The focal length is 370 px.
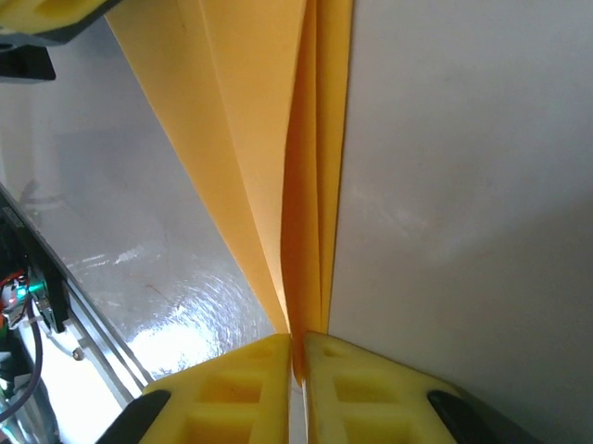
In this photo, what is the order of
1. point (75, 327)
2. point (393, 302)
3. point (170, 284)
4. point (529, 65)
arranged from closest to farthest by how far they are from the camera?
point (529, 65) < point (393, 302) < point (170, 284) < point (75, 327)

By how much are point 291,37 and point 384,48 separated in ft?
0.061

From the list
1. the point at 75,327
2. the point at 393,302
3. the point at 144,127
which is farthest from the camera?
the point at 75,327

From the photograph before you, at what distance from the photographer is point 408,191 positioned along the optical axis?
6.3 centimetres

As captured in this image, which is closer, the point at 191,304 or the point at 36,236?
the point at 191,304

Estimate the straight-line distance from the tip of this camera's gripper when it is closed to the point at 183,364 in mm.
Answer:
86

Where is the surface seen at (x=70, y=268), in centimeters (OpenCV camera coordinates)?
(-15.7, 3.3, 25.3)

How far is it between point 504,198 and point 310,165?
0.117 ft

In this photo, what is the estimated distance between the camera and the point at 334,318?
0.085 meters

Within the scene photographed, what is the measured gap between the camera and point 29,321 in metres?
0.373

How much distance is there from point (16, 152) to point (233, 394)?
292mm

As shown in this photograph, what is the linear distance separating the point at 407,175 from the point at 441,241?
0.042ft

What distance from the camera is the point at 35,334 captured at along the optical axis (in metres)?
0.399

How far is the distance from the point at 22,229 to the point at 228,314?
303 millimetres

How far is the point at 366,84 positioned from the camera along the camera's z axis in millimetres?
63

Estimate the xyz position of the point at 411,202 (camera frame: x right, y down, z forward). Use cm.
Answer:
(2.0, -0.3, 6.3)

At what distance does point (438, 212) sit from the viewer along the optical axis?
0.198ft

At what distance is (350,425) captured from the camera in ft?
0.192

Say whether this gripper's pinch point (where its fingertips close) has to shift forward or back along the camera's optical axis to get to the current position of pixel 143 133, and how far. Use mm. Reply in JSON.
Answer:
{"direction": "forward", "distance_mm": 30}

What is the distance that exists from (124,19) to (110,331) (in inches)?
7.39

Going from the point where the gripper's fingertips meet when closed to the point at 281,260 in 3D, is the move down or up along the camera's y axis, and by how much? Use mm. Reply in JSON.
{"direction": "up", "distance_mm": 24}

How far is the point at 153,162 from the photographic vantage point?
0.125 meters

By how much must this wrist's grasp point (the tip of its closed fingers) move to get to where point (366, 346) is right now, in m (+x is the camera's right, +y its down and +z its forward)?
(0.015, -0.006, -0.013)

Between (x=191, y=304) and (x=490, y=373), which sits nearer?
(x=490, y=373)

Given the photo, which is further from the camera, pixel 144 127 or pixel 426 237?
pixel 144 127

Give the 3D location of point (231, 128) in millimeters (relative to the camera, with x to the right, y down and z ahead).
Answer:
(-16, -23, 89)

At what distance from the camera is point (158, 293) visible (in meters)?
0.154
